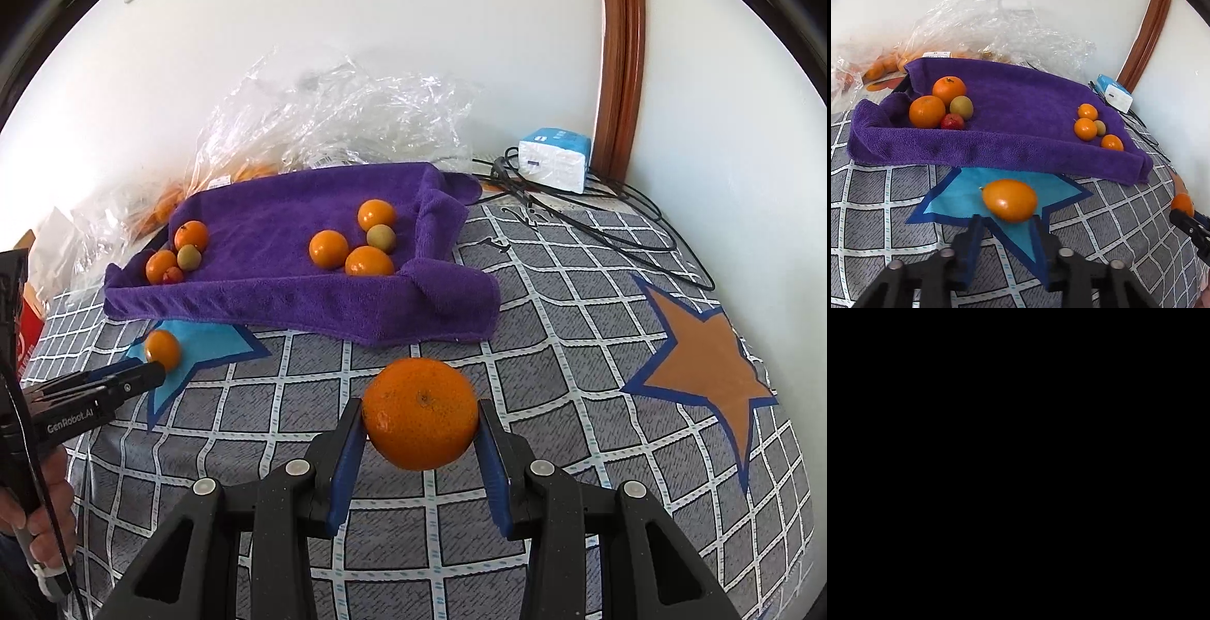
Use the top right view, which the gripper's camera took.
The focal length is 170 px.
| measured depth of the purple towel at pixel (1023, 114) | 23.1 cm |
| distant one of the small oval orange fruit at pixel (1009, 200), the point at (1014, 113) | the point at (1014, 113) |
| the point at (1052, 43) / the small oval orange fruit at pixel (1009, 200) distance | 38.0 cm |
| range the point at (883, 171) to the purple towel at pixel (1023, 114) | 17.9 cm |
| the point at (1065, 65) distance to camera | 39.7 cm |
| the point at (1052, 43) depth | 34.3 cm |
| estimated depth of the point at (1112, 255) | 12.7 cm |
